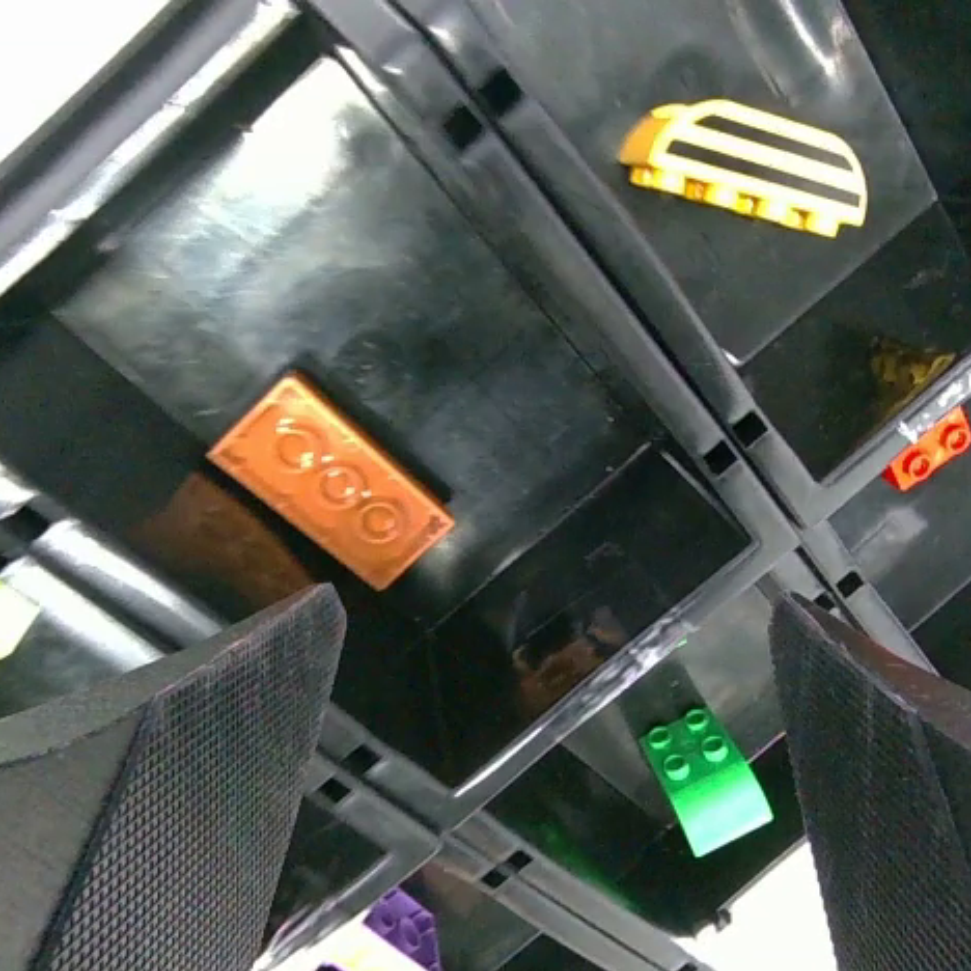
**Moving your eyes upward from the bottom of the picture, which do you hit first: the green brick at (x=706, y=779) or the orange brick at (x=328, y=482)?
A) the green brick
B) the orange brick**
A)

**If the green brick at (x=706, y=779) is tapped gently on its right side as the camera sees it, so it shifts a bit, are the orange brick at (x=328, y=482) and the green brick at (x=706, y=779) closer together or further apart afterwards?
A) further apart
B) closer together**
B)

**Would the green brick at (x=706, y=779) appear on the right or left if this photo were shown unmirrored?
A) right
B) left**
A)

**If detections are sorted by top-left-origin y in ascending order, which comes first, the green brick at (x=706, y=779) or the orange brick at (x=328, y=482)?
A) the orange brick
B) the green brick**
A)

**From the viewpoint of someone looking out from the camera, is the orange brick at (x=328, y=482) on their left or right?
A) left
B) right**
A)

